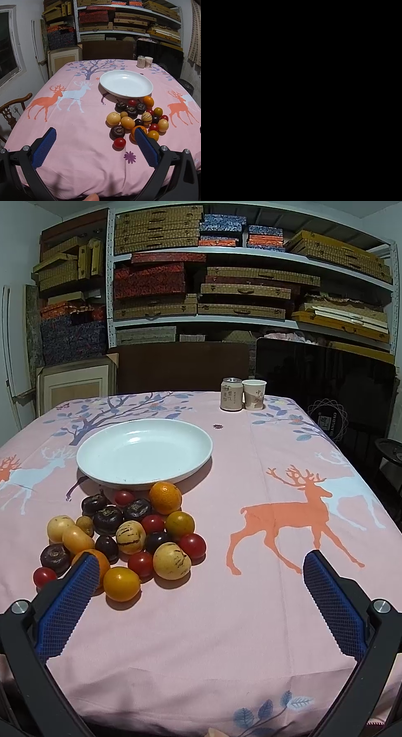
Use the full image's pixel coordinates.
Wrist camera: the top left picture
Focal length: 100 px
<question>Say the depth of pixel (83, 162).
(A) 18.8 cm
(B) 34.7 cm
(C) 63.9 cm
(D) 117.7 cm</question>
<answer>A</answer>
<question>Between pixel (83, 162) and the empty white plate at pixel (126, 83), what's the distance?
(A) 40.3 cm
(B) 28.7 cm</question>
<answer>A</answer>
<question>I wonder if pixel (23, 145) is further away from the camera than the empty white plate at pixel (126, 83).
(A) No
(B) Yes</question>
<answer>A</answer>
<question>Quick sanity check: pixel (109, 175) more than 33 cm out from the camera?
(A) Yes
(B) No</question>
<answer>B</answer>
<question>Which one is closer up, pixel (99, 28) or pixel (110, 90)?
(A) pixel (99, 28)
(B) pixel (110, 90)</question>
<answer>B</answer>
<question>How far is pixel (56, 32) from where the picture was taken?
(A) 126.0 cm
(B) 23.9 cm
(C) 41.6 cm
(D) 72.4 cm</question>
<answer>A</answer>
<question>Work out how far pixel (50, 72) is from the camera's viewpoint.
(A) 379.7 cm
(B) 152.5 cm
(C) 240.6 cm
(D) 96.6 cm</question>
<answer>B</answer>
